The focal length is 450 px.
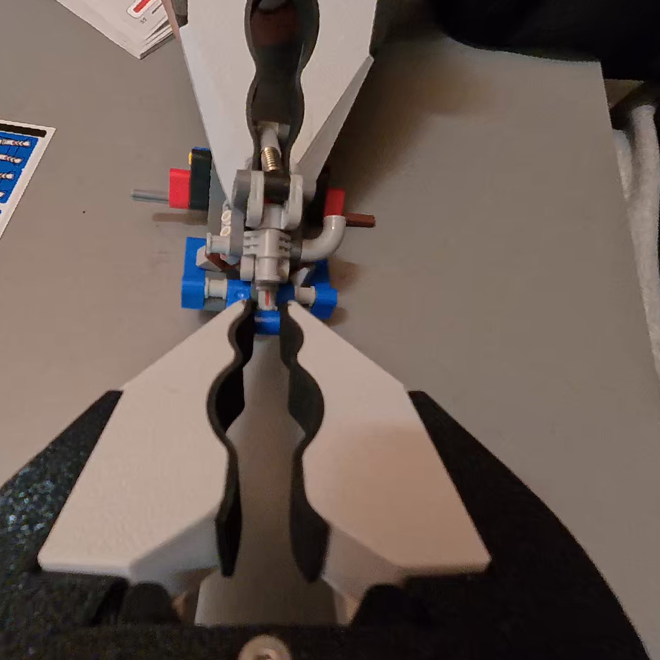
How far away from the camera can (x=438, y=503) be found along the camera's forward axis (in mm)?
75

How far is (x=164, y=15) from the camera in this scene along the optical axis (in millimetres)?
242

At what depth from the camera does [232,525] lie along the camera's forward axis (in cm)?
7.0

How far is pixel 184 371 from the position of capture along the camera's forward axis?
0.10 metres

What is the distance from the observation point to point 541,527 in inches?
2.87

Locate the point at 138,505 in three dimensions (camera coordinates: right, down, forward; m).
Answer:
(-0.031, 0.028, 0.067)

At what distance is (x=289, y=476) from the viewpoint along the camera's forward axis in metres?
0.16

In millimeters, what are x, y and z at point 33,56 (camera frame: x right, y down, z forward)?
(-158, -143, 226)

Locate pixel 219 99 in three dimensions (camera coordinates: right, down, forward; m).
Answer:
(-0.038, -0.074, 0.148)

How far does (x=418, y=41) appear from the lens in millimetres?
268

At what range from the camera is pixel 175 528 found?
6.4 cm

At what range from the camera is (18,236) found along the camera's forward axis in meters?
0.18
